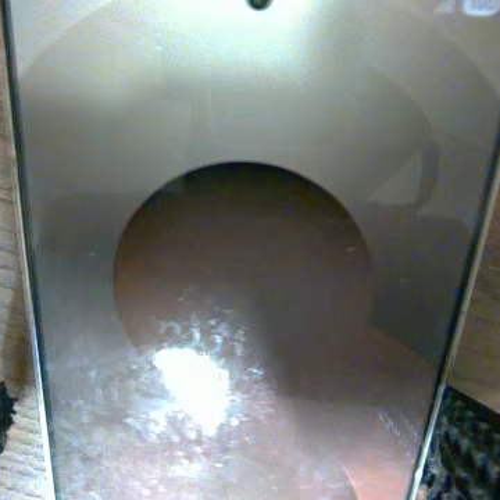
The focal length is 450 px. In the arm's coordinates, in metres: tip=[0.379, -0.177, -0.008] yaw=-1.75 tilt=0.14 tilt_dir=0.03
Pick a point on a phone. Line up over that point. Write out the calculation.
Phone: pixel (253, 209)
Going straight down, the gripper lands at: (210, 409)
Offset right in the image ≈ 0.007 m
Offset up in the image ≈ 0.043 m
Image right, in the arm's axes = (cos(yaw), sin(yaw)) = (cos(-1.75), sin(-1.75)) = (-0.178, -0.984)
Image up, in the arm's axes = (-sin(yaw), cos(yaw)) = (0.984, -0.178)
Move = offset right × image right + offset up × image up = 0.007 × (-0.178, -0.984) + 0.043 × (0.984, -0.178) = (0.041, -0.015) m
New position = tip + move = (0.379, -0.177) + (0.041, -0.015) = (0.420, -0.192) m
Length of the move = √(0.041² + (-0.015)²) = 0.044 m
Lined up to begin with (within 0.02 m)? 0.044 ≥ 0.02, so no
